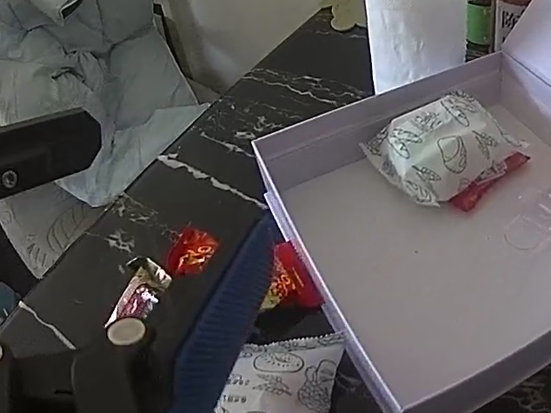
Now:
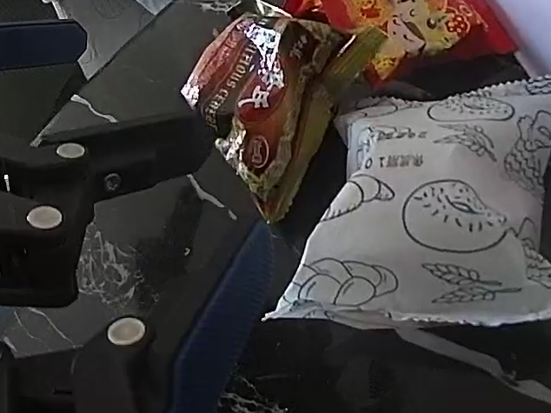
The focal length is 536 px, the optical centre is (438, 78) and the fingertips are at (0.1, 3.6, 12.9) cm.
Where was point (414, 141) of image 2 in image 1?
[241, 386]
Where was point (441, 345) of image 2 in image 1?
out of view
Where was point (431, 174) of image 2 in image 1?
[250, 407]
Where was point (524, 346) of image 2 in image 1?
out of view
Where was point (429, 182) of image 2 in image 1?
[249, 412]
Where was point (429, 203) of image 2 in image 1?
out of view
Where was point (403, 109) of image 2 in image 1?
[242, 356]
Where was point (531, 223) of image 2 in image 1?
out of view
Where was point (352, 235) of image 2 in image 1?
out of view
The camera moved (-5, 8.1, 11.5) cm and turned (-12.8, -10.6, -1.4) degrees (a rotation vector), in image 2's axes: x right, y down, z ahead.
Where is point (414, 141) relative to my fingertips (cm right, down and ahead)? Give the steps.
Match in image 1: (241, 386)
Lens distortion: too large to triangulate
Depth by eye: about 15.4 cm
Right of the camera = (x - centre x) * depth / focal length = (414 - 438) * 15.4 / 536 = -0.7 cm
Down from the camera = (y - centre y) * depth / focal length = (141 - 78) * 15.4 / 536 = 1.8 cm
From the fingertips = (right, down, depth) - fingertips = (-0.7, 1.8, 15.4) - (0.1, 3.6, 12.9) = (-0.8, -1.8, 2.5) cm
Between the fingers? no
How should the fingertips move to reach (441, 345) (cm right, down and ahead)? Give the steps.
Match in image 1: out of view, so can't triangulate
Depth by eye: about 15.7 cm
Right of the camera: about 0.1 cm
Down from the camera: about 8.6 cm
From the fingertips = (right, down, depth) - fingertips = (0.1, 8.6, 15.7) - (0.1, 3.6, 12.9) = (0.0, 5.0, 2.8) cm
Between the fingers? no
